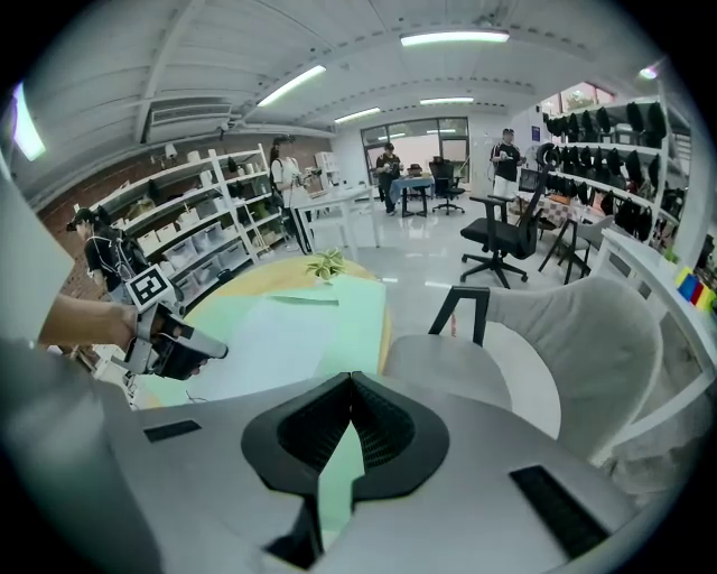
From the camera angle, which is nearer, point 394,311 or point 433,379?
point 433,379

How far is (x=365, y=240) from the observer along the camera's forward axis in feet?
8.106

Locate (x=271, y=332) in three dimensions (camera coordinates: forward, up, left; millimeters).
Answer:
(262, -72, 141)

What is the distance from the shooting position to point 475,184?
381.6cm

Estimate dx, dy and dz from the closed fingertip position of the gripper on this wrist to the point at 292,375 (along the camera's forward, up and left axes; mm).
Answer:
(98, -61, 77)

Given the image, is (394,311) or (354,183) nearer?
(394,311)

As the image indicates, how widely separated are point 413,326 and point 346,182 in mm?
5516

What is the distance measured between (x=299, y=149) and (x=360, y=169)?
1.914 meters

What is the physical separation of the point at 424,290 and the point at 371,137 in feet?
17.200

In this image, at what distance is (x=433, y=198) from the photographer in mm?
3996

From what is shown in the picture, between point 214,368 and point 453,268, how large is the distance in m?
1.812

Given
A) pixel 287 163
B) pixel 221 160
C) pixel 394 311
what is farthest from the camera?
pixel 221 160

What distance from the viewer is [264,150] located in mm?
2857

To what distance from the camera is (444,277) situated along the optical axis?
1461 millimetres

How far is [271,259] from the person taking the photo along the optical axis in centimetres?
268.9

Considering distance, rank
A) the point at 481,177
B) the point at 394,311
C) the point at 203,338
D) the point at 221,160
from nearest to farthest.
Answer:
the point at 203,338 < the point at 394,311 < the point at 221,160 < the point at 481,177

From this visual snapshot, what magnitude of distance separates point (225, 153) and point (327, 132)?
9.711ft

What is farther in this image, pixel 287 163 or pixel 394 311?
pixel 287 163

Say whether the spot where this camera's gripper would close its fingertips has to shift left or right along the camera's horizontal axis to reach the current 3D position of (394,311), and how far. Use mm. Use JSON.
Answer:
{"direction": "right", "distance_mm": 303}

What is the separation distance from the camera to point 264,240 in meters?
2.834

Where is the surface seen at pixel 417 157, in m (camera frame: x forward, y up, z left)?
(4.106, 3.863, -1.792)

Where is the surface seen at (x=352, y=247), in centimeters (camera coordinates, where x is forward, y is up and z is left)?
(159.1, 40.0, 3.7)

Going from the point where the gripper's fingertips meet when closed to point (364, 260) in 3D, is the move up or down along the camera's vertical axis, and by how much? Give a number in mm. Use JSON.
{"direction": "up", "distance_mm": 391}

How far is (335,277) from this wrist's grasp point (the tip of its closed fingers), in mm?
224

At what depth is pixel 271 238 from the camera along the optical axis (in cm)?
296.6

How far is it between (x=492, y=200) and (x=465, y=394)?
117.0cm

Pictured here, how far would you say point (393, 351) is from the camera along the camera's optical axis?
0.536m
